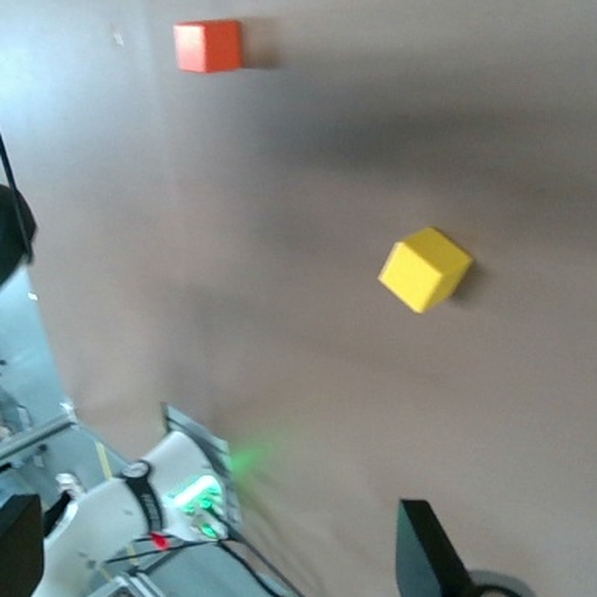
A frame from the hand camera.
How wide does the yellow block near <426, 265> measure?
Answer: 7.0 centimetres, roughly.
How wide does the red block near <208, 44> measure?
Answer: 6.9 centimetres, roughly.
